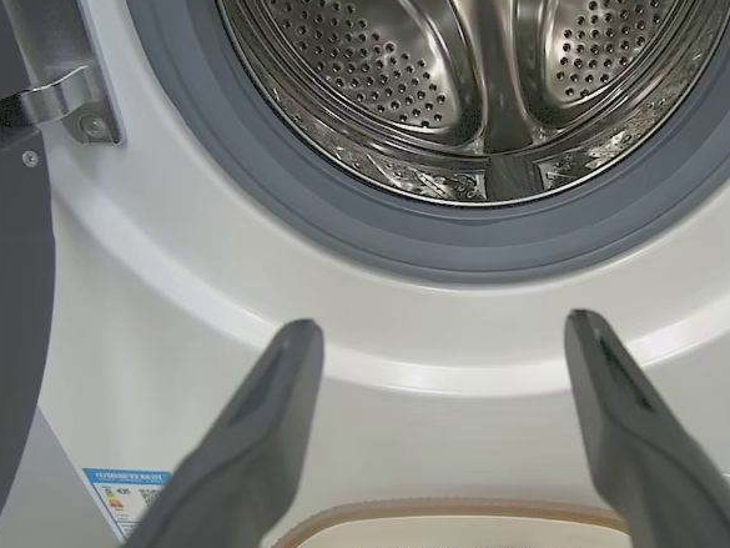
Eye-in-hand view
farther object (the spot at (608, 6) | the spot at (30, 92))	spot at (608, 6)
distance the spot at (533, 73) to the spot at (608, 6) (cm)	10.1
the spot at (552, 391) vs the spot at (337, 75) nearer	spot at (552, 391)
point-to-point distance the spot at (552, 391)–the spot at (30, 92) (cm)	32.8
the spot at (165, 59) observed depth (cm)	30.5
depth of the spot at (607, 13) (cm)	58.6
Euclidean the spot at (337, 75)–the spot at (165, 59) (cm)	37.8
